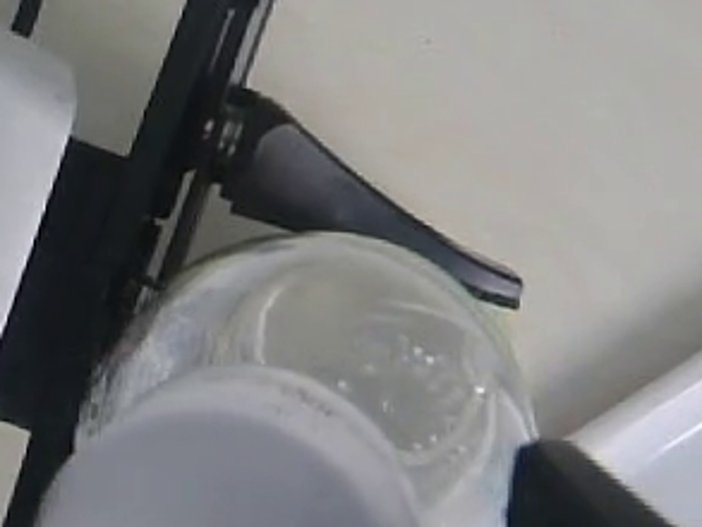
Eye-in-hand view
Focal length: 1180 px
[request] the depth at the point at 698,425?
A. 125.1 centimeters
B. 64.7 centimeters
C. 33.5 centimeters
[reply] C
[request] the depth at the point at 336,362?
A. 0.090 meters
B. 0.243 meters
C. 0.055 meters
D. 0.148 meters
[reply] D
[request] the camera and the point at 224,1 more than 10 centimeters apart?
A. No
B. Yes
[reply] B
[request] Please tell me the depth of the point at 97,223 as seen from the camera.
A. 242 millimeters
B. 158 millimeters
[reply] A
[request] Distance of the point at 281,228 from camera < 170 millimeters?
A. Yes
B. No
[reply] B
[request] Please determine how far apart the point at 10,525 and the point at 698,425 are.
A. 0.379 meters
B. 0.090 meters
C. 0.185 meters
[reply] C
